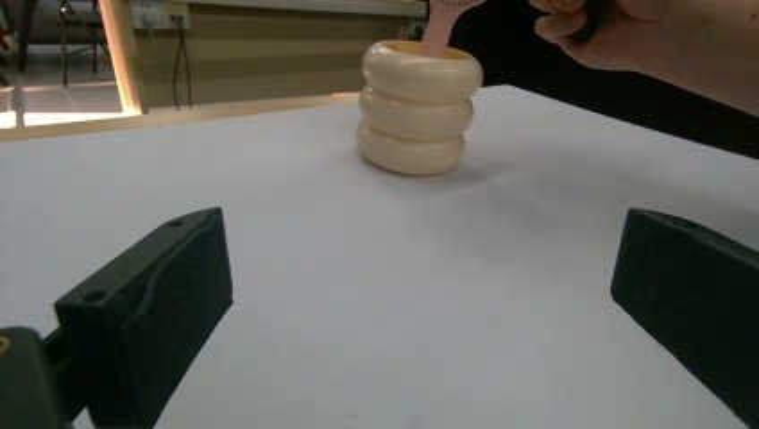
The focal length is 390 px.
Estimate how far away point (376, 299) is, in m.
0.212
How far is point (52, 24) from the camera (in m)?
2.773
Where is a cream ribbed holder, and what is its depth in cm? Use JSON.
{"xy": [417, 111], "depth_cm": 31.3}
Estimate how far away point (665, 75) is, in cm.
28.4
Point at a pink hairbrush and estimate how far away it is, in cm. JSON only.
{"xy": [444, 22], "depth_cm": 32.2}
